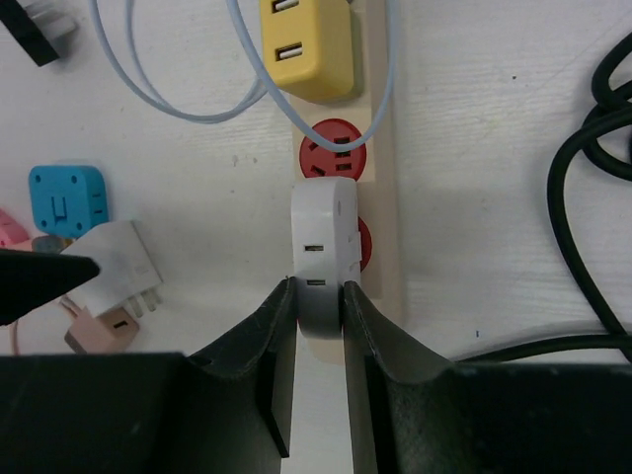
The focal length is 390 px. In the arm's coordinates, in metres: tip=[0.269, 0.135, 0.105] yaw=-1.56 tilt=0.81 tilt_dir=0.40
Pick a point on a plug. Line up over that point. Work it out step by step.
Plug: at (324, 228)
Spot straight below the gripper: (355, 267)
Gap right in the image: about 0.005 m, after correcting for the viewing angle (in raw pixels, the point is left of the landing spot)
Gap up in the image: about 0.024 m
Image right, in the arm's axes = (cos(yaw), sin(yaw)) = (cos(-1.56), sin(-1.56)) = (0.011, -1.000)
Image up, in the arm's axes = (-sin(yaw), cos(yaw)) = (1.000, 0.011)
Move = gap right * image right + gap up * image up = 0.005 * (0.011, -1.000) + 0.024 * (1.000, 0.011) = (0.024, -0.005) m
New position = tip + move = (0.269, 0.135) + (0.024, -0.005) = (0.293, 0.130) m
Distance to move = sqrt(0.024^2 + (-0.005)^2) = 0.025 m
Lined up already (within 0.02 m)? 0.025 >= 0.02, so no
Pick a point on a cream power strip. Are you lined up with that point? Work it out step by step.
Cream power strip: at (388, 267)
Spot straight below the gripper: (355, 267)
Gap right in the image: about 0.014 m
Gap up in the image: about -0.001 m
Image right, in the arm's axes = (cos(yaw), sin(yaw)) = (cos(-1.56), sin(-1.56)) = (0.011, -1.000)
Image up, in the arm's axes = (-sin(yaw), cos(yaw)) = (1.000, 0.011)
Move = gap right * image right + gap up * image up = 0.014 * (0.011, -1.000) + (-0.001) * (1.000, 0.011) = (-0.001, -0.014) m
New position = tip + move = (0.269, 0.135) + (-0.001, -0.014) = (0.268, 0.121) m
Distance to move = sqrt((-0.001)^2 + (-0.014)^2) = 0.014 m
Lined up (within 0.02 m)? 0.014 < 0.02, so yes
